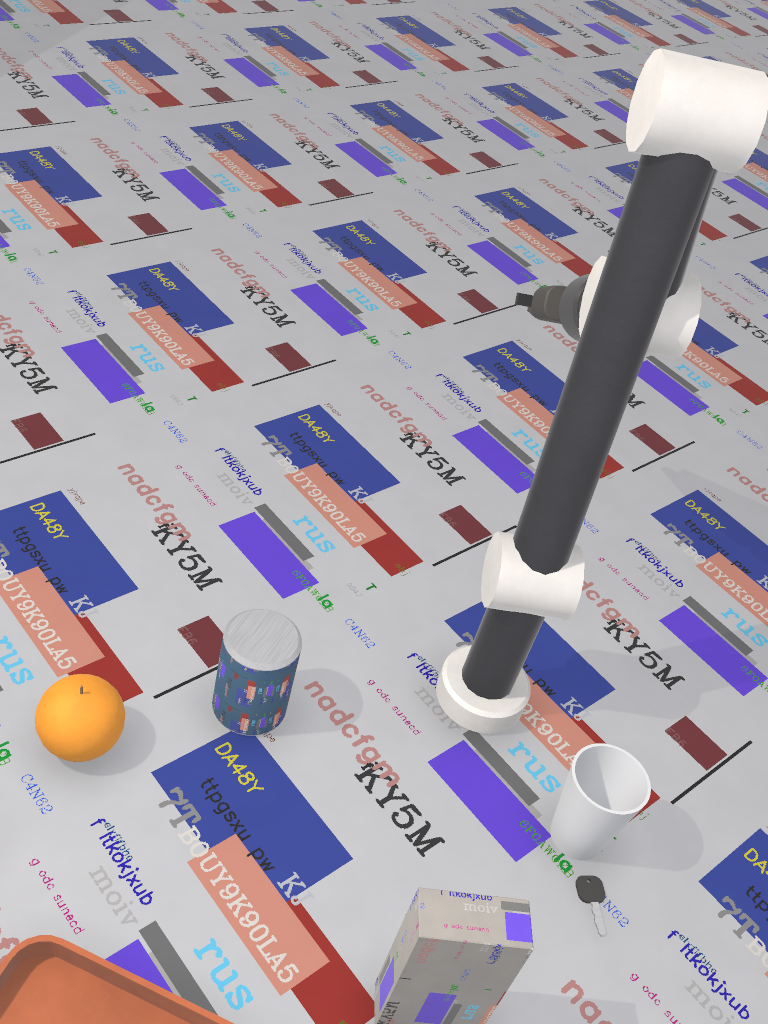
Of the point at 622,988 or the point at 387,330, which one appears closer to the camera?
the point at 622,988

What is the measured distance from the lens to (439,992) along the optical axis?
84.8 centimetres

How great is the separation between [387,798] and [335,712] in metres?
0.108

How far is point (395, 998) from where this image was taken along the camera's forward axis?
856 mm

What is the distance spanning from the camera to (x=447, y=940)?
79.1cm

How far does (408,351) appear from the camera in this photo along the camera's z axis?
5.311 ft

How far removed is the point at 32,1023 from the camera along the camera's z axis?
84.4cm

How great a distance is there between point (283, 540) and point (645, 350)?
53.3 cm

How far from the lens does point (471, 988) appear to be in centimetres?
84.3

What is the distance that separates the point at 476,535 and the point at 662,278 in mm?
555

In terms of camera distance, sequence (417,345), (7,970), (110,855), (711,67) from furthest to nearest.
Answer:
(417,345), (110,855), (7,970), (711,67)

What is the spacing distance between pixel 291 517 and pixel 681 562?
0.498 m

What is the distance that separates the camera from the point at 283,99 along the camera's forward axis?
216.9 centimetres

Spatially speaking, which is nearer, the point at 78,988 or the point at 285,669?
the point at 78,988

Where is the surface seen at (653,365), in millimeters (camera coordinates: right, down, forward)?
(423, -230, 1731)

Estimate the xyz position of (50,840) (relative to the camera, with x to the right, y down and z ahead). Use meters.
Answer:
(-0.289, 0.285, 0.957)

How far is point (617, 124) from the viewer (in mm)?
2436

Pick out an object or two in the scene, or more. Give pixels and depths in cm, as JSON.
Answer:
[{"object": "box", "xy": [453, 958], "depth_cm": 81.0}, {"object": "key", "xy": [592, 897], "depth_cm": 102.2}]
